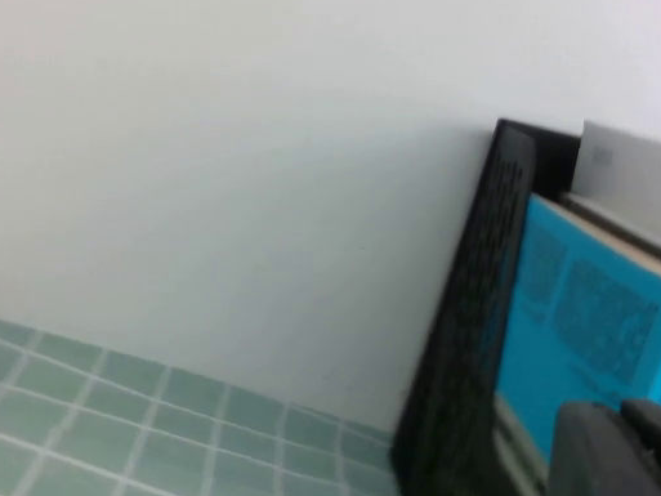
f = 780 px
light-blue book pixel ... <590, 330>
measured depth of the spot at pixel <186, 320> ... 63 centimetres
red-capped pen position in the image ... Not in frame
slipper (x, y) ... Can't see any slipper
